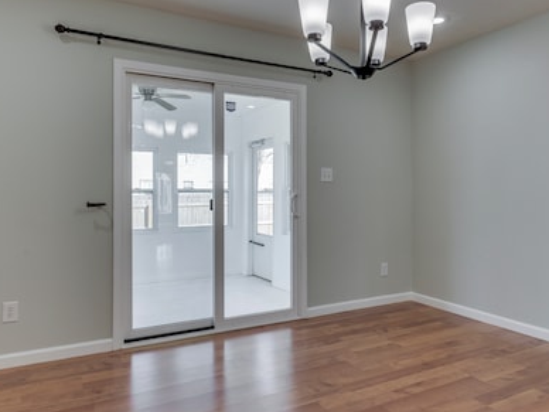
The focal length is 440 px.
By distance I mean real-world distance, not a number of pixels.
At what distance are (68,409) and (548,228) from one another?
342 centimetres

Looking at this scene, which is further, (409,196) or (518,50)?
(409,196)

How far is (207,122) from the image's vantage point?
366 centimetres

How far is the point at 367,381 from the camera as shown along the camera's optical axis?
268 centimetres

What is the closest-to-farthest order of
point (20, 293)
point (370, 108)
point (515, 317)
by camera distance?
point (20, 293) → point (515, 317) → point (370, 108)

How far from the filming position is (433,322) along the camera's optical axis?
3.84 meters

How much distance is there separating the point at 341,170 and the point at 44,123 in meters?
2.48

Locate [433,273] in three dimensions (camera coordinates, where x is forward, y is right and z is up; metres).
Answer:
(4.36, 1.59, -0.67)

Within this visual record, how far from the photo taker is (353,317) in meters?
4.01

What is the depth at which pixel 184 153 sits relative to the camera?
362 cm

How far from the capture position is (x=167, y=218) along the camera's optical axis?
3.59 meters

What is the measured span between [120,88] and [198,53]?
66 cm

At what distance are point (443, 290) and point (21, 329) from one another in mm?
3525

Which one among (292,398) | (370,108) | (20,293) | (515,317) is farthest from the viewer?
(370,108)

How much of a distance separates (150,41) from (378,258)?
2846 millimetres

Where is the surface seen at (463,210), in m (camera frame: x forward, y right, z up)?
(4.03, 1.76, -0.03)

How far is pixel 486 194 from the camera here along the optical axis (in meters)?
3.80

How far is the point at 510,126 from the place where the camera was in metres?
3.56

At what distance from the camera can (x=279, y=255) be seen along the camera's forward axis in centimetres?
420

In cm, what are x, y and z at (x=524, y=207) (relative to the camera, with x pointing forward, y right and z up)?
(348, 202, -1)

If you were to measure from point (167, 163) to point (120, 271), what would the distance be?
892 millimetres

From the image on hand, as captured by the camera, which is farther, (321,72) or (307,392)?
(321,72)
